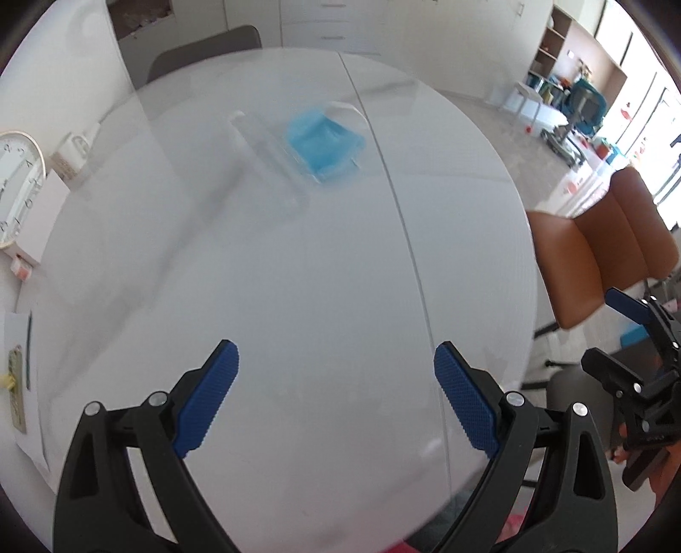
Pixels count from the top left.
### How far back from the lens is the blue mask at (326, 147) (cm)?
Depth: 30.5 cm.

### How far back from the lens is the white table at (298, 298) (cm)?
Depth: 26.2 cm.

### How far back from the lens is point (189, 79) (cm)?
Depth: 52.1 cm.

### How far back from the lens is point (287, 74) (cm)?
Depth: 48.9 cm.

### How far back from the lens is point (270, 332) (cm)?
Depth: 24.7 cm.

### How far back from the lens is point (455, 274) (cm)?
Depth: 27.8 cm.

